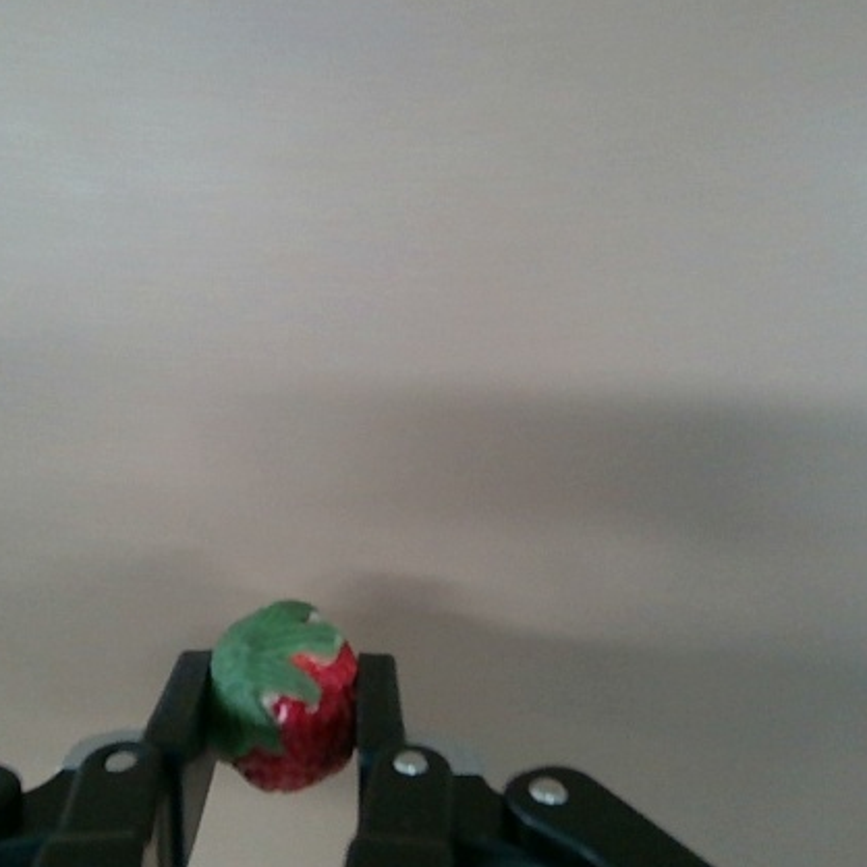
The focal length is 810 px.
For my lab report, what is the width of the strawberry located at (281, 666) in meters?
0.024m.
